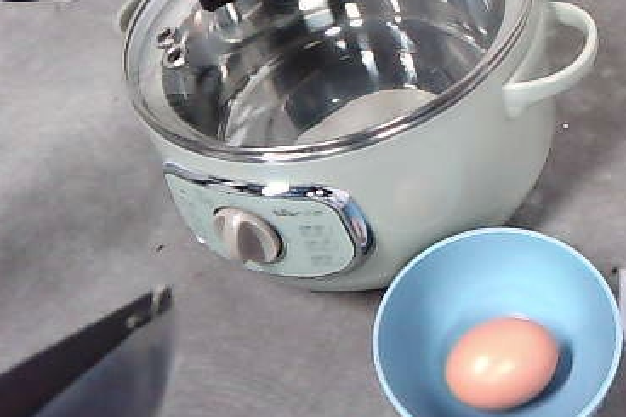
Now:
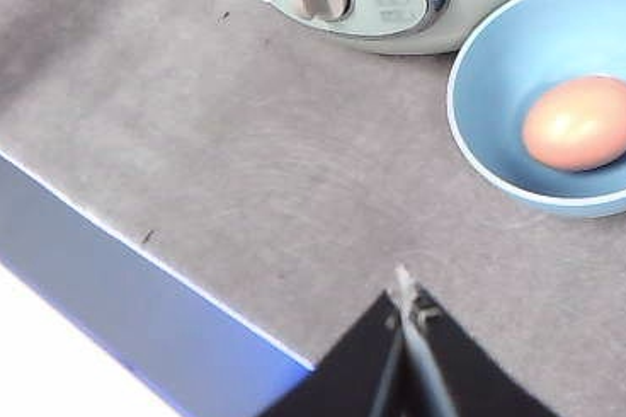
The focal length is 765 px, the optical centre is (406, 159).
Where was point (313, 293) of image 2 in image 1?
out of view
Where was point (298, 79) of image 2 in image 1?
[228, 313]
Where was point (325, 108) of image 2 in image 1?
[254, 343]
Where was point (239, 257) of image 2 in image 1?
out of view
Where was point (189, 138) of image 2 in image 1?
hidden
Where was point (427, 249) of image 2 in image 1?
out of view
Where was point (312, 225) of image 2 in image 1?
out of view
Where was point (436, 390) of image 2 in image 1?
on the gripper
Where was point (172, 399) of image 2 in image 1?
out of view
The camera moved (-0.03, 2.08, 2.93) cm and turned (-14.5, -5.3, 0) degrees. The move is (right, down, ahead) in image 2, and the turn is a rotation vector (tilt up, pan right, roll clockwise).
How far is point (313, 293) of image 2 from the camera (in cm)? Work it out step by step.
Same point in image 1: out of view, so can't triangulate
Depth ≈ 39.3 cm
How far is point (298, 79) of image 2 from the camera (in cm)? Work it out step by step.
Same point in image 1: (228, 313)
Lens distortion: small
Corrected for the turn = (228, 313) rotated by (14.5, 5.3, 0) degrees = (304, 116)
Disparity in y = 116 - 79 = 37 px
Pixels from centre = 116 - 159 = -43 px
Depth = (focal length * move down - pixels from centre * move ahead) / disparity = (765 * 2.08 - (-43) * 2.93) / 37 = (1591.2 - (-125.99)) / 37 = 1717.19 / 37 = 46.4 cm
